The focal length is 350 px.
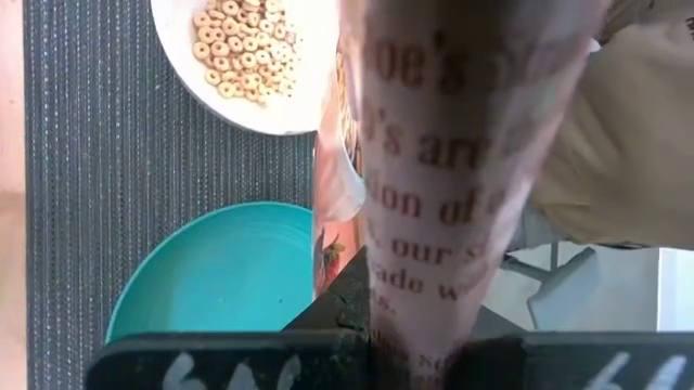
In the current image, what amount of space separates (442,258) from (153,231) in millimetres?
329

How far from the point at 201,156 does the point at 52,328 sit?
18.5cm

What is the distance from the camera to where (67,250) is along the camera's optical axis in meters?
0.287

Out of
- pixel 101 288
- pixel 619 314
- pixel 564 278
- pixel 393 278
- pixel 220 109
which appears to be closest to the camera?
pixel 393 278

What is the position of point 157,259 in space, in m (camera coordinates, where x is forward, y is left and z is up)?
(0.299, 0.165, -0.052)

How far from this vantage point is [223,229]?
0.339 meters

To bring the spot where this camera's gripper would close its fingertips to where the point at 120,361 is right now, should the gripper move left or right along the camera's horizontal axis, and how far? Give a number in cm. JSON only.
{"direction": "left", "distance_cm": 3.4}

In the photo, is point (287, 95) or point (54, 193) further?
point (287, 95)

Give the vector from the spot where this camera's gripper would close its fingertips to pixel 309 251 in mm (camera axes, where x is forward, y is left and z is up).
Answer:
(274, 54, -39)

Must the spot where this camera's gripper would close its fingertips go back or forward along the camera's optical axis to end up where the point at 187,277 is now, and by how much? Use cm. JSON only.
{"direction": "forward", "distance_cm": 21.7}

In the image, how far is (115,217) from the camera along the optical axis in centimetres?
30.3

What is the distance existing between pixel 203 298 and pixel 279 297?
7.6 centimetres

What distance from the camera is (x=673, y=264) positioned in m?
2.492

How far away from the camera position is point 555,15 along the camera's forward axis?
3.8 cm

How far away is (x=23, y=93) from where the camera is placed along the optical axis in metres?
0.273

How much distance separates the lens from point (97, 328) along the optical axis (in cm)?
29.6

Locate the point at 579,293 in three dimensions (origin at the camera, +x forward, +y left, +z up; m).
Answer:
(0.798, -0.526, -0.217)

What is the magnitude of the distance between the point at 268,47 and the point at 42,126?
202 millimetres

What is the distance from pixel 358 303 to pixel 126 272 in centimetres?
31.4

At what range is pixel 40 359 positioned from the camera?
0.278 metres

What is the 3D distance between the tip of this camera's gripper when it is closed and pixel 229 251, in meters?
0.273

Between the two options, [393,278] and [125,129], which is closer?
[393,278]

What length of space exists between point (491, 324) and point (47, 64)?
0.371 metres

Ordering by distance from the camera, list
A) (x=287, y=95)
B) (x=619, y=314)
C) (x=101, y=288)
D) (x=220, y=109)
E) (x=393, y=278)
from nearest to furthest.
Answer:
(x=393, y=278)
(x=220, y=109)
(x=101, y=288)
(x=287, y=95)
(x=619, y=314)

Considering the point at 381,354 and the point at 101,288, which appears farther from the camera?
the point at 101,288

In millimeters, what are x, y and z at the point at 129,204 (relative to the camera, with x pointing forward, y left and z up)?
(309, 196, -5)

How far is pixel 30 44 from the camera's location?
0.276 metres
